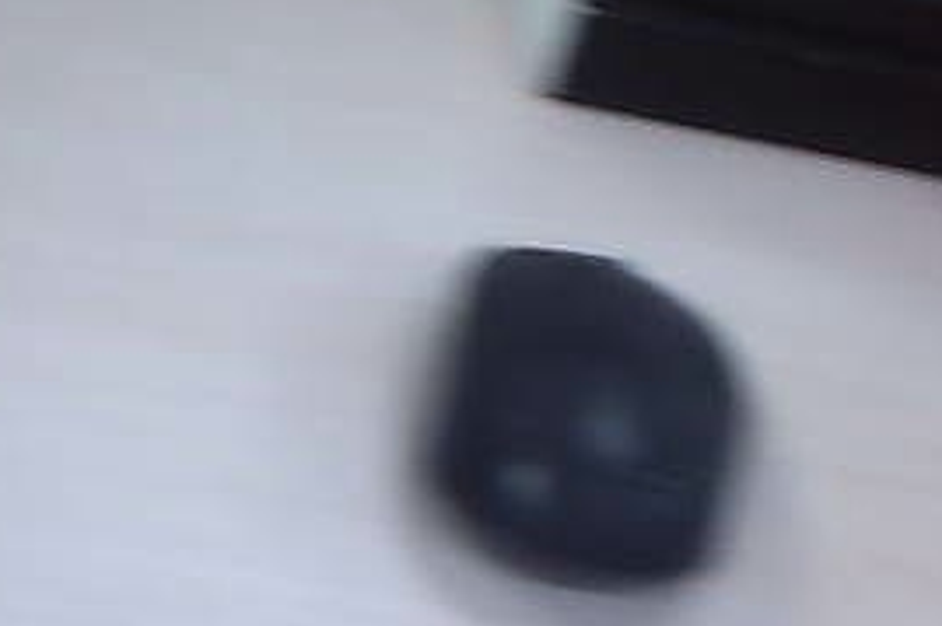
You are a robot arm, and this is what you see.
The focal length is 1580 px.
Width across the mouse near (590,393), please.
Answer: 5.8 cm
